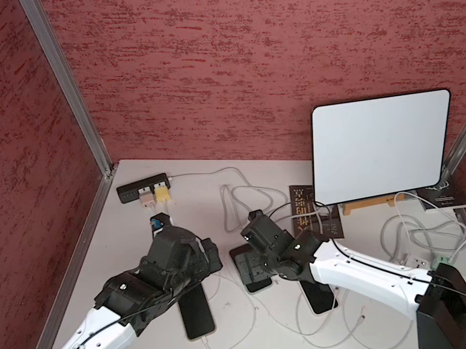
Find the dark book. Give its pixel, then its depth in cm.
(304, 210), 109.8 cm
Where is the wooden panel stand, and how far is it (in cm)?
(347, 209), 108.2 cm
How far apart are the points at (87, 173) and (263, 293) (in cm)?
69.8
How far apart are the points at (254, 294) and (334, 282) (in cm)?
39.2
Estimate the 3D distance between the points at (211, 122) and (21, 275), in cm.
65.4
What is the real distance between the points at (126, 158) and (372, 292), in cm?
104.6
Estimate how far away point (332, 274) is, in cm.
57.7
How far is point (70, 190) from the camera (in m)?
1.048
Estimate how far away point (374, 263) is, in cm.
54.4
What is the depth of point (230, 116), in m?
1.115
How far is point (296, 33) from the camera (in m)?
0.907
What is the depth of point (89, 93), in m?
1.051
